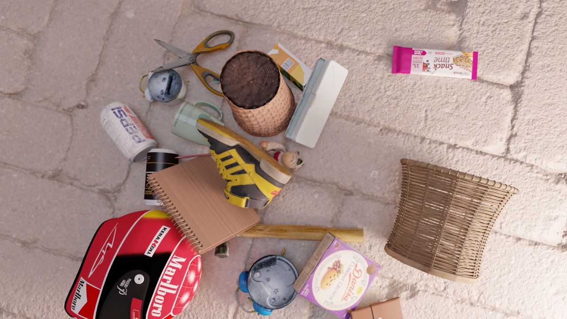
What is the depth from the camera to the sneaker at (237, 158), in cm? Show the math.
Edges: (196, 120), (284, 185)
True size across the line of sight: about 23.6 cm
Size in pixels = sqrt((284 - 196)^2 + (185 - 120)^2) = 109 px
Focal length: about 410 px
Depth = focal length * true size / size in pixels = 410 * 23.6 / 109 = 88.8 cm
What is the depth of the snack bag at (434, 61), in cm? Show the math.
Edges: (392, 59), (477, 66)
True size across the line of sight: about 20.1 cm
Size in pixels = sqrt((477 - 392)^2 + (66 - 59)^2) = 85 px
Depth = focal length * true size / size in pixels = 410 * 20.1 / 85 = 97.0 cm
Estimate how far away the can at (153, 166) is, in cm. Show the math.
Edges: (163, 148), (159, 205)
True size across the line of sight: about 13.3 cm
Size in pixels = sqrt((163 - 159)^2 + (205 - 148)^2) = 57 px
Depth = focal length * true size / size in pixels = 410 * 13.3 / 57 = 95.7 cm
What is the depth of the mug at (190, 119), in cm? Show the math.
Edges: (180, 106), (223, 125)
True size across the line of sight: about 11.1 cm
Size in pixels = sqrt((223 - 180)^2 + (125 - 106)^2) = 47 px
Depth = focal length * true size / size in pixels = 410 * 11.1 / 47 = 96.8 cm
